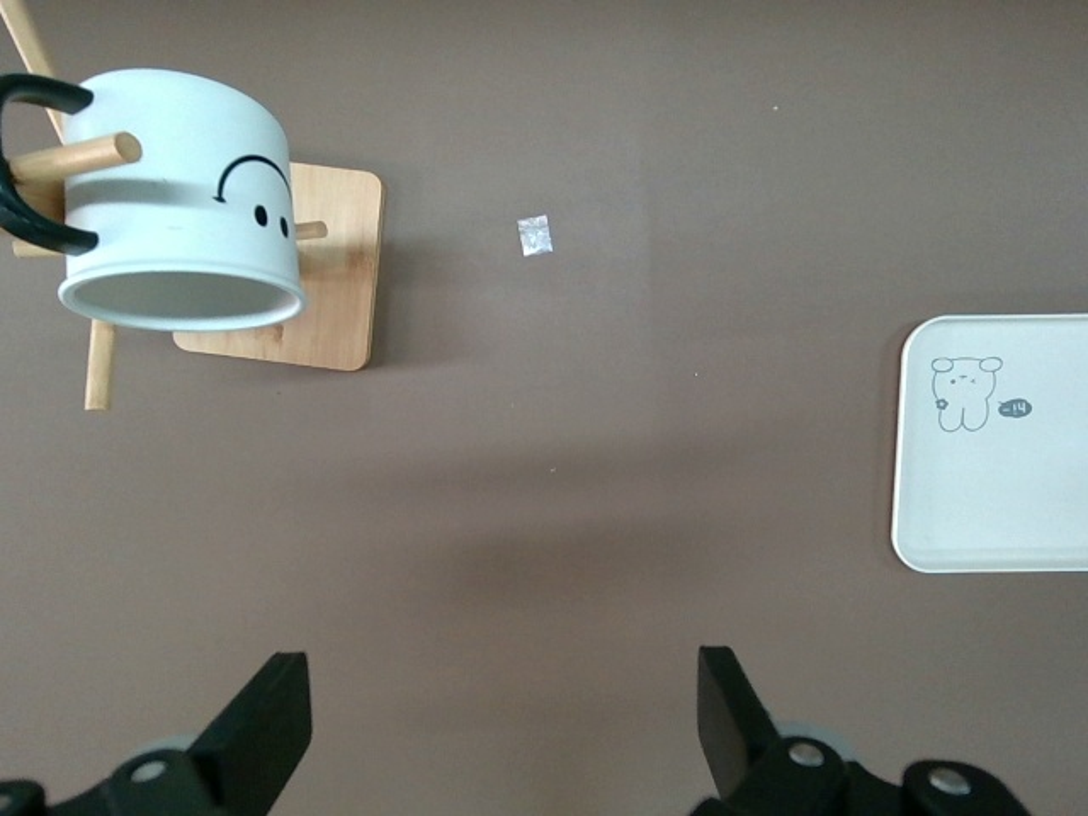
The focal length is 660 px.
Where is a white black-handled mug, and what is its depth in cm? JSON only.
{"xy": [175, 238], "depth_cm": 25.1}
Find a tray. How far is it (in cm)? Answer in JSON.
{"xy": [991, 451], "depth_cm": 55.6}
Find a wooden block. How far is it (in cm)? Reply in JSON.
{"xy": [330, 335], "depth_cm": 53.8}
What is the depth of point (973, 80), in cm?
51.8
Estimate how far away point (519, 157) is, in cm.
52.8
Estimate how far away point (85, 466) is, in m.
0.563
